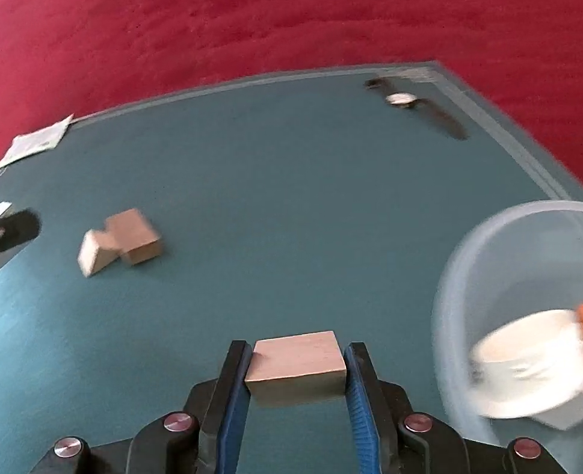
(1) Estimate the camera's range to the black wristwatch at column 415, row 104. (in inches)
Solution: Depth: 16.0 in.
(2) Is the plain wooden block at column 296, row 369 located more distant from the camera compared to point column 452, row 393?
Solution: No.
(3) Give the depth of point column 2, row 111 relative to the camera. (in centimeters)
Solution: It's roughly 55.0 cm from the lens.
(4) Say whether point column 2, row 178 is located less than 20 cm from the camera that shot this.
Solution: No.
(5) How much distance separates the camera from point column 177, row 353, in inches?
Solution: About 7.9 in.
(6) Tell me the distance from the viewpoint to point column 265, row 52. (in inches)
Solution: 21.4 in, roughly.
